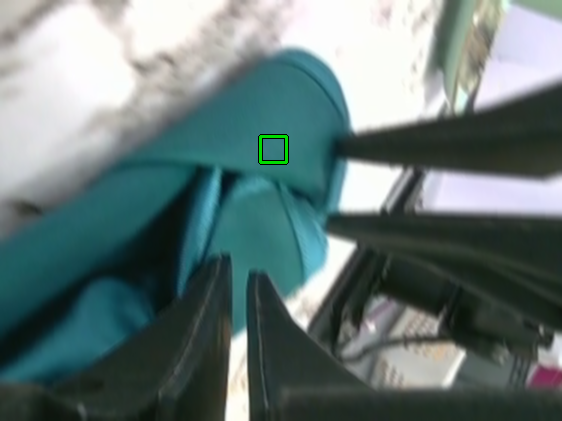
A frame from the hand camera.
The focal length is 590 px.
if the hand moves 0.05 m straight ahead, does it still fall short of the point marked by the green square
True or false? false
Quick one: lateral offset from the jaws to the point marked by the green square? right by 0.009 m
